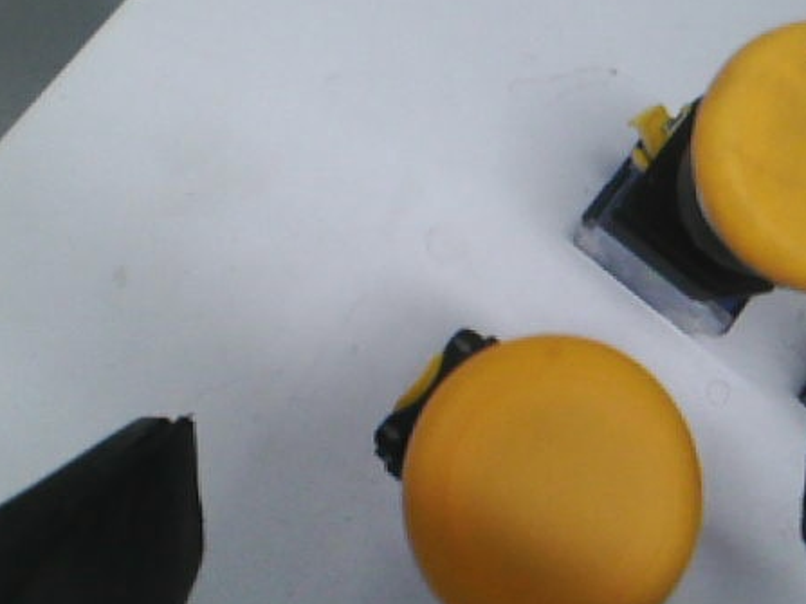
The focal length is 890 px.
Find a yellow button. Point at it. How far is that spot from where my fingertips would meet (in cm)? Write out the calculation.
Where the fingertips would meet: at (499, 524), depth ≈ 11.6 cm
Yellow button: at (550, 480), depth ≈ 11.0 cm
Ahead = object depth − fingertip depth = 11.0 − 11.6 = -0.6 cm
Right of the fingertips ≈ 0.6 cm
Down from the fingertips ≈ -0.7 cm
Total distance = √(ahead² + right² + down²) = √((-0.6)² + 0.6² + (-0.7)²) = 1.1 cm
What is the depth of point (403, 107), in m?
0.191
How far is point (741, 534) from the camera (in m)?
0.191
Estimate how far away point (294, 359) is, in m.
0.182
